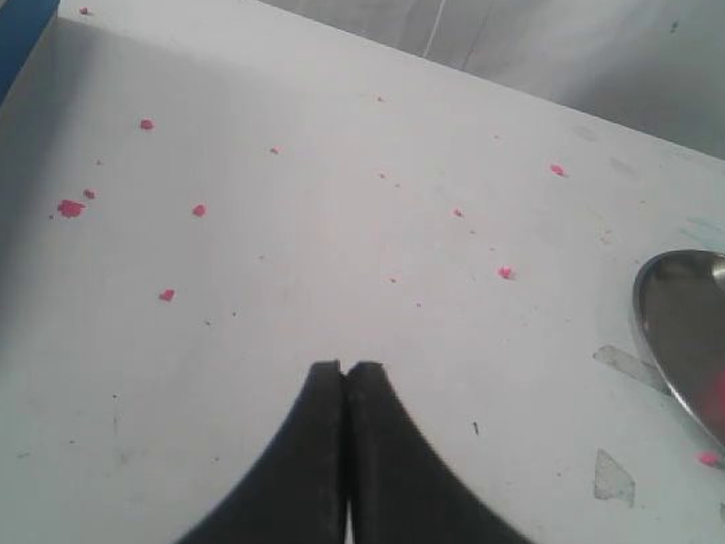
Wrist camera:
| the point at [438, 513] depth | 7 cm |
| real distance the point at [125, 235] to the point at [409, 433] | 29 cm |
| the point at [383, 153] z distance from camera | 51 cm |
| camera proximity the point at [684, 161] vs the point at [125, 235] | the point at [125, 235] |
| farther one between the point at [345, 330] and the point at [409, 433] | the point at [345, 330] |
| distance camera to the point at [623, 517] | 32 cm |
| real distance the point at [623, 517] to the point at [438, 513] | 29 cm |
